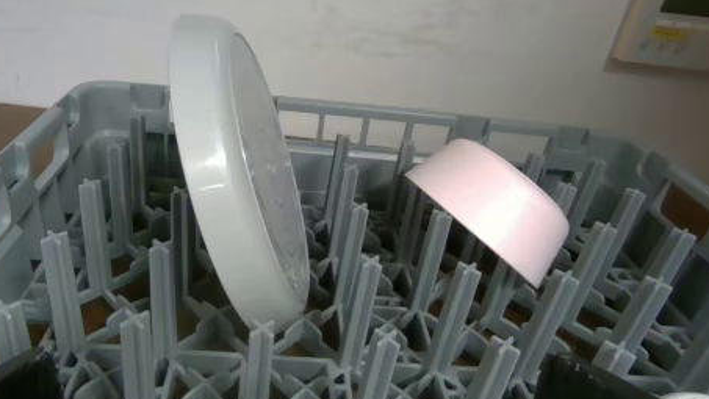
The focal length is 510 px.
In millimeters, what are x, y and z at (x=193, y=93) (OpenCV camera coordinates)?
(-66, -44, 203)

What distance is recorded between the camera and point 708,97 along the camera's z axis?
64.2 centimetres

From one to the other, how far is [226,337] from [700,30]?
2.001 ft

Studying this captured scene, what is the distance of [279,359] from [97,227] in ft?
0.450

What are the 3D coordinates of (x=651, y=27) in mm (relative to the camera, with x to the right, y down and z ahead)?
(327, -191, 592)

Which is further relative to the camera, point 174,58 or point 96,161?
point 96,161

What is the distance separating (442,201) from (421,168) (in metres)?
0.035

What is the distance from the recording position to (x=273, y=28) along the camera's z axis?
1.827 ft

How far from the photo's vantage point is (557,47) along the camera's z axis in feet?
1.955

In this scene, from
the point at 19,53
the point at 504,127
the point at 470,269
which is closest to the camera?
the point at 470,269

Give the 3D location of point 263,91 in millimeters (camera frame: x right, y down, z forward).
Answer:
(-56, -66, 304)

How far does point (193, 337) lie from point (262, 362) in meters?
0.097

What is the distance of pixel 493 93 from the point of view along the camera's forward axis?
24.28 inches

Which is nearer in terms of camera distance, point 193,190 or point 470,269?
point 193,190

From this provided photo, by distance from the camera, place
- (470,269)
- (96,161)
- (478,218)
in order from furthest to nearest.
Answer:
1. (96,161)
2. (478,218)
3. (470,269)

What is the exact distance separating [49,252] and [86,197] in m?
0.056

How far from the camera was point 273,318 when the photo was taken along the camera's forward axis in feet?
0.762

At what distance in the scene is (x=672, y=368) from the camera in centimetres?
36.0

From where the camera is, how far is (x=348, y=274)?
335 mm

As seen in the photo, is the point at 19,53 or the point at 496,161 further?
the point at 19,53

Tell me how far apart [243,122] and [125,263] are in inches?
7.45

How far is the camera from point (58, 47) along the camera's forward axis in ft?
1.787

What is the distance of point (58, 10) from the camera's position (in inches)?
20.66
